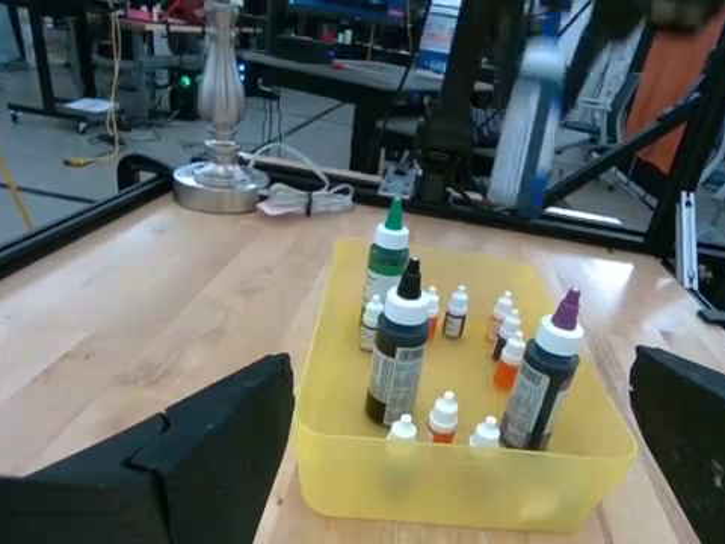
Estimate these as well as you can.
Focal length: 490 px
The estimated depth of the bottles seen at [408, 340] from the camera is 29.8 centimetres.
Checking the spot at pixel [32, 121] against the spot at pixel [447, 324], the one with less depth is the spot at pixel [447, 324].
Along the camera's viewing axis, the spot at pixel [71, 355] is 37.0 centimetres out.
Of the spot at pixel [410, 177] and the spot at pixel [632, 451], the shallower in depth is the spot at pixel [632, 451].
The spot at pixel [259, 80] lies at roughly 134.3 centimetres from the camera.
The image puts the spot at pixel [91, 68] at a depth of 392.3 centimetres.
